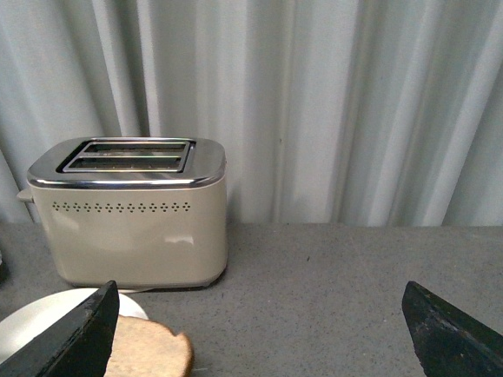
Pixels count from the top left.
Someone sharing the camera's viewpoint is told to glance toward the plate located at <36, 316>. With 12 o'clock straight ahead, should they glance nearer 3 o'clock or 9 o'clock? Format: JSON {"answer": "9 o'clock"}
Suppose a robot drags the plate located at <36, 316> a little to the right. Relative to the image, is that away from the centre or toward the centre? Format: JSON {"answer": "toward the centre"}
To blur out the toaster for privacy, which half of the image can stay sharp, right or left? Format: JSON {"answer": "right"}
